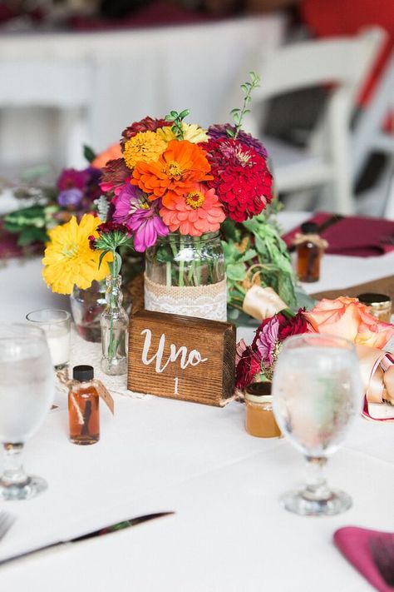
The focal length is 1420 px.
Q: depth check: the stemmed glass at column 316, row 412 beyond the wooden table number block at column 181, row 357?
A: No.
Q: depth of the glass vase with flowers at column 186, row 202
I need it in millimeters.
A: Close to 1621 mm.
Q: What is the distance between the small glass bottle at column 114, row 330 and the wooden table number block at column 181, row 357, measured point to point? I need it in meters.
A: approx 0.129 m
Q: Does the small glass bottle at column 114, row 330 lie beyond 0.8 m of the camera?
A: Yes.
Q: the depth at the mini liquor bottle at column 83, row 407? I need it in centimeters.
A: 149.6 cm or so.
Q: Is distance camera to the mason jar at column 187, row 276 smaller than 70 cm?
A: No.
